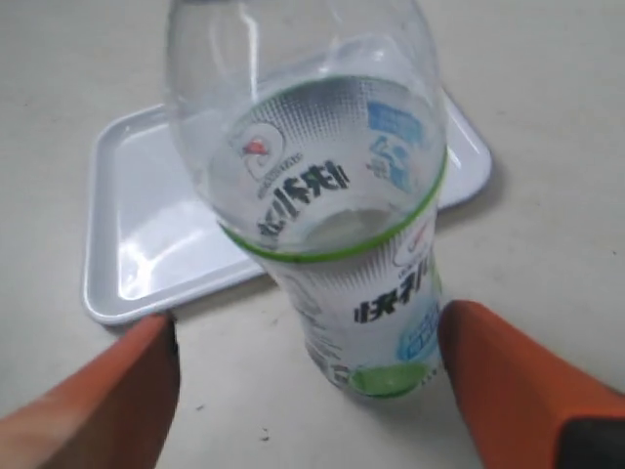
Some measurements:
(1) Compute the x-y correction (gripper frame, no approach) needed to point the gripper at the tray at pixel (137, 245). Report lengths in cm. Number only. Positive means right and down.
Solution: [-12.0, 6.4]
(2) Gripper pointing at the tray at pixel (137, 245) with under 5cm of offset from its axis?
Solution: nope
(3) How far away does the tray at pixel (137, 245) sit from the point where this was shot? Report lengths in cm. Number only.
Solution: 33.7
